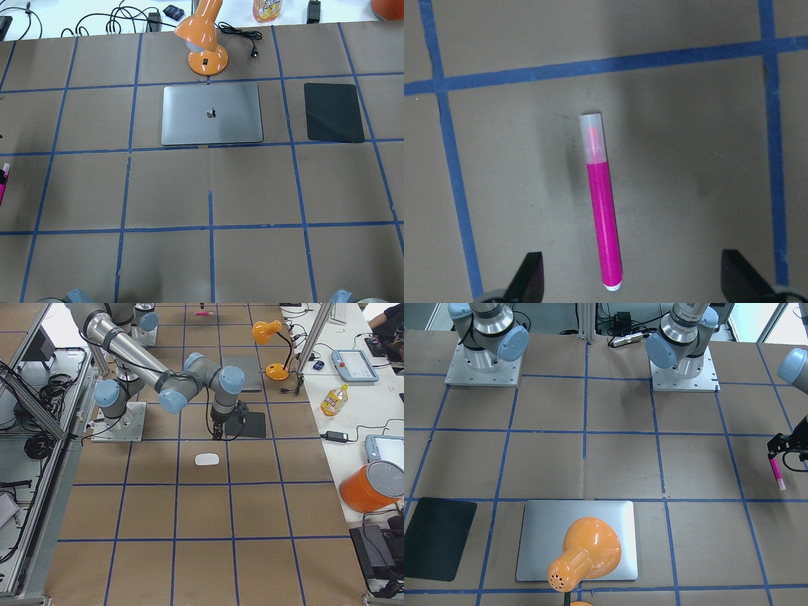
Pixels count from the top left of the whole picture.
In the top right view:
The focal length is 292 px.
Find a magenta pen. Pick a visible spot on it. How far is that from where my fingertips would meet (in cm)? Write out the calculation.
Where the fingertips would meet: pixel (630, 257), depth ≈ 16.0 cm
Magenta pen: pixel (604, 221), depth ≈ 20.6 cm
Forward = object depth − fingertip depth = 20.6 − 16.0 = 4.6 cm
Right of the fingertips ≈ -1.5 cm
Down from the fingertips ≈ -0.9 cm
Total distance = √(forward² + right² + down²) = √(4.6² + (-1.5)² + (-0.9)²) = 4.9 cm
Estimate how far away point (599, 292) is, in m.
0.220
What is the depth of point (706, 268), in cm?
21.3
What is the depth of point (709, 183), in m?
0.205
